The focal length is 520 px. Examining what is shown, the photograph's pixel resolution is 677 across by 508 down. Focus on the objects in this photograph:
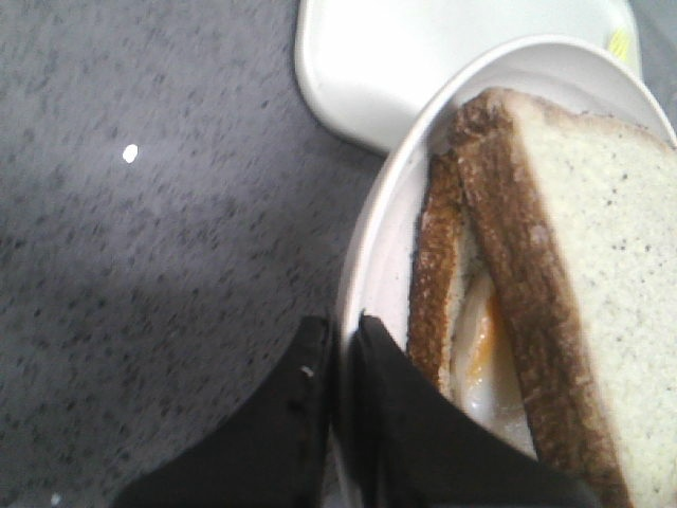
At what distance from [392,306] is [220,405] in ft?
0.268

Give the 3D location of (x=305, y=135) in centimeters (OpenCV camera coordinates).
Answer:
(-1.6, -4.4, 24.1)

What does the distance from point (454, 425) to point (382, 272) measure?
0.229 ft

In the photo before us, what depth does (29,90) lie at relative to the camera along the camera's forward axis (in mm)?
171

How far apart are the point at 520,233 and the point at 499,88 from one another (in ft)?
0.137

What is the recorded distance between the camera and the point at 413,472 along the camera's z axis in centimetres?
6.2

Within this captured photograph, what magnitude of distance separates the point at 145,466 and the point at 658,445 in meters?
0.153

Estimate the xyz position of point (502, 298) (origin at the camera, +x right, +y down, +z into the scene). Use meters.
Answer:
(0.045, 0.019, 0.143)

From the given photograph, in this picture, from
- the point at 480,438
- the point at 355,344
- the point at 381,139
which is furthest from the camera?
the point at 381,139

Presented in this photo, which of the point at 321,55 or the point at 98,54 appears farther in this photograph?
the point at 321,55

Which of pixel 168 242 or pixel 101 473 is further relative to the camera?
pixel 168 242

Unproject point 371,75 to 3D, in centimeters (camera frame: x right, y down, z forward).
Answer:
(1.7, -8.3, 27.7)

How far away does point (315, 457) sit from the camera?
0.072 meters

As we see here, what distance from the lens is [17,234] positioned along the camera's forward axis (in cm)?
16.2

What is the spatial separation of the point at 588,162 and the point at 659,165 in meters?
0.042

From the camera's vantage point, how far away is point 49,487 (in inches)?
6.05

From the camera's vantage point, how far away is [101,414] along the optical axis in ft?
0.542

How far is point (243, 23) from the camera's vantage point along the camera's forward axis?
0.231 metres

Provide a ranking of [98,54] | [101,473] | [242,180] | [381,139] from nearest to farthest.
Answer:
[101,473]
[98,54]
[242,180]
[381,139]

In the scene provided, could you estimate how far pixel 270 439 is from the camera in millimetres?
70

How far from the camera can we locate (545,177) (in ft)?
0.463

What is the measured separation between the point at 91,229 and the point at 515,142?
0.137 m

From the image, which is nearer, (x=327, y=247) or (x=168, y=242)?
(x=168, y=242)
